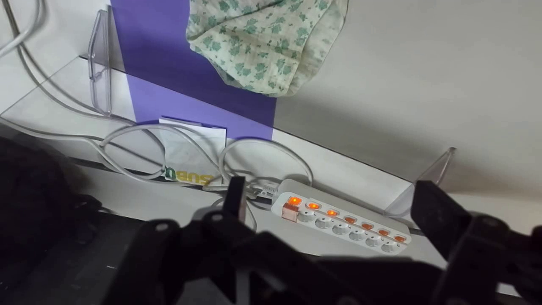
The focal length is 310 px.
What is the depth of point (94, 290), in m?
0.66
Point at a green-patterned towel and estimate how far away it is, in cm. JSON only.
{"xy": [264, 39], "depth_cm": 43.7}
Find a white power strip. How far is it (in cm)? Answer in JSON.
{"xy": [305, 206], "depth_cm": 62.2}
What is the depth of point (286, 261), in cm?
8.6
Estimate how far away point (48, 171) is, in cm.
63.9
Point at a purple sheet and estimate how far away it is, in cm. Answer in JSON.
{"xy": [161, 60], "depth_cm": 50.5}
